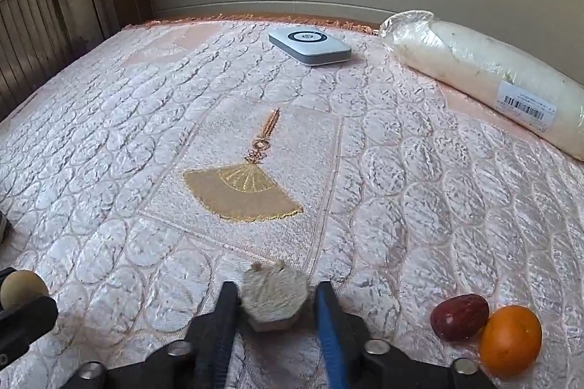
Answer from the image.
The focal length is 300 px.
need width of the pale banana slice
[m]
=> About 0.026 m.
